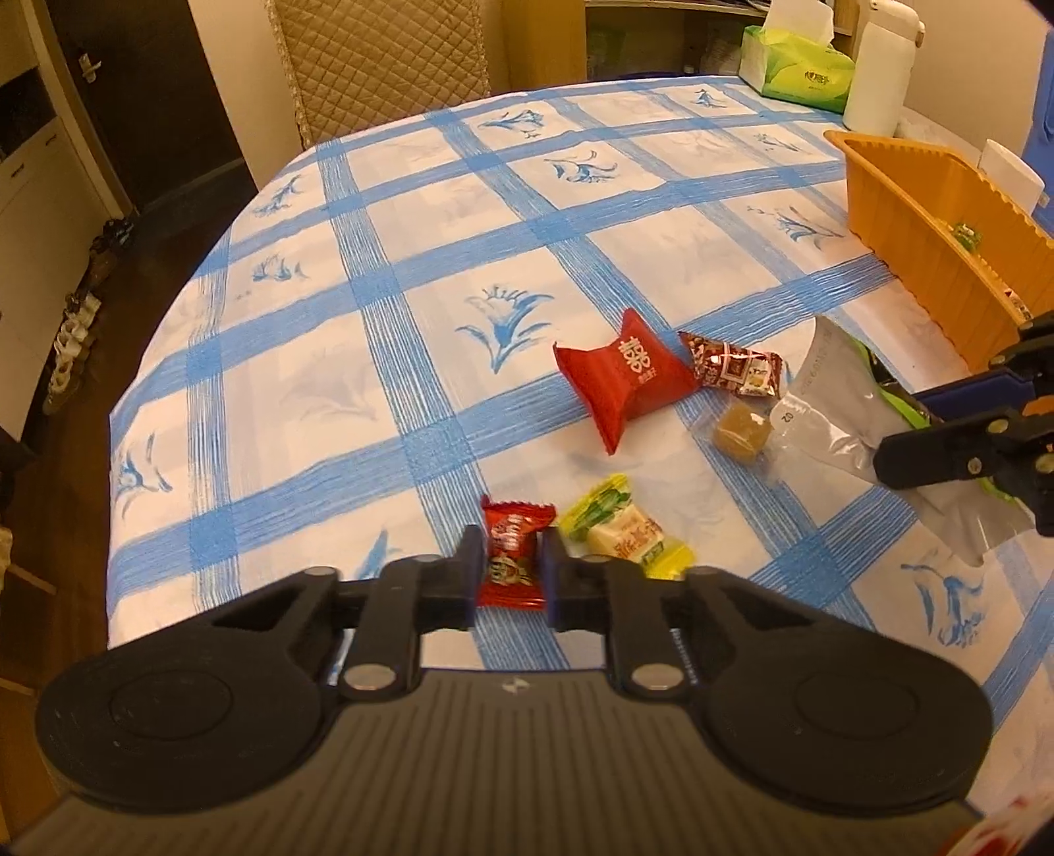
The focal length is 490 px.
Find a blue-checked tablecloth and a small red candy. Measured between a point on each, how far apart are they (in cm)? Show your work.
Blue-checked tablecloth: at (460, 277), depth ≈ 26.8 cm
Small red candy: at (512, 560), depth ≈ 14.6 cm
Offset across the image ≈ 12.6 cm
Depth offset = 26.8 - 14.6 = 12.2 cm
Distance = √(offset across the image² + depth offset²) = √(12.6² + 12.2²) = 17.5 cm
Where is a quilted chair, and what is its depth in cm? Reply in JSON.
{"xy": [389, 52], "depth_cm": 79.0}
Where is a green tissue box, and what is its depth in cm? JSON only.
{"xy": [794, 68], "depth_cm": 40.3}
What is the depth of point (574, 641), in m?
0.16
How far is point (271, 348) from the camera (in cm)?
25.1
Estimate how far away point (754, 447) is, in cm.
18.2
